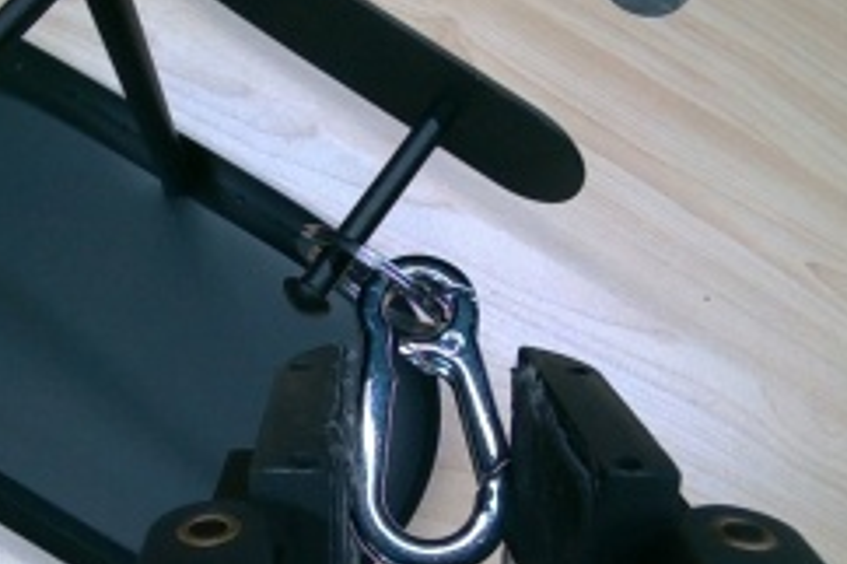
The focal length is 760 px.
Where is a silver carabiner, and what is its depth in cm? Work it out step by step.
Position in the image: (418, 310)
Endpoints: (358, 416), (498, 416)
Apparent span = 498 - 358 = 140 px
Real span ~ 1.8 cm
Depth = focal length * real span / apparent span = 760 * 1.8 / 140 = 9.8 cm
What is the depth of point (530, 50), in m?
0.340
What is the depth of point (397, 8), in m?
0.336
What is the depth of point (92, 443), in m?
0.296
